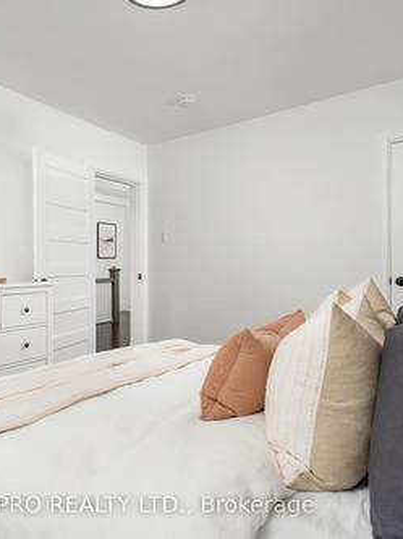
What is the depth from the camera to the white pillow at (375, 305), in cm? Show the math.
Opposite edges: (359, 284), (387, 329)
Real size across the view: about 18.8 cm
Size in pixels = sqrt((387 - 359)^2 + (329 - 284)^2) = 53 px
Focal length: about 380 px
Depth = focal length * real size / size in pixels = 380 * 18.8 / 53 = 134.8 cm
